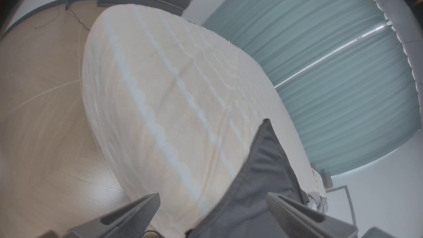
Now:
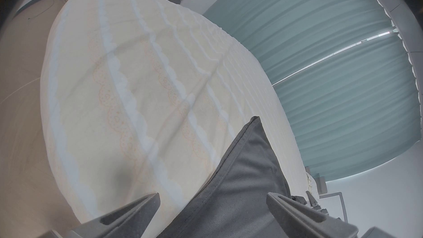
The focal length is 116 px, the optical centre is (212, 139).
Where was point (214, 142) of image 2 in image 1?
[244, 138]
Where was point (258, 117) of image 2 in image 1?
[268, 119]
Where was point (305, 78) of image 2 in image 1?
[305, 79]
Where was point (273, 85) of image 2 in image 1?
[275, 87]
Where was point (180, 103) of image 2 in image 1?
[223, 112]
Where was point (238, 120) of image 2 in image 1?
[255, 122]
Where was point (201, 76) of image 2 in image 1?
[229, 91]
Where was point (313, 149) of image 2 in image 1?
[317, 146]
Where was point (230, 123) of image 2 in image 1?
[251, 124]
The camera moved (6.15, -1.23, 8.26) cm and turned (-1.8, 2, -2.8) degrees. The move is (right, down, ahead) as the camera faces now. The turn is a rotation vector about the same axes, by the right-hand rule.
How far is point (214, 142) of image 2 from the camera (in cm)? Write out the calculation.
Match in image 1: (244, 138)
Lens distortion: small
Without the rotation = (244, 138) rotated by (1.8, -2, 2.8) degrees = (240, 136)
Shift in x = 240 - 214 = 26 px
Pixels from centre = 240 - 212 = 28 px
Depth = (focal length · move right - pixels from centre · move ahead) / shift = (116 · 6.15 - 28 · 8.26) / 26 = (713.4 - 231.28) / 26 = 482.12 / 26 = 18.5 cm
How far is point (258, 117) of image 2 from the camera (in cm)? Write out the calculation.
Match in image 1: (268, 119)
Lens distortion: small
Without the rotation = (268, 119) rotated by (1.8, -2, 2.8) degrees = (264, 118)
Shift in x = 264 - 258 = 6 px, too small to triangulate
Depth by eye ≈ 31.8 cm
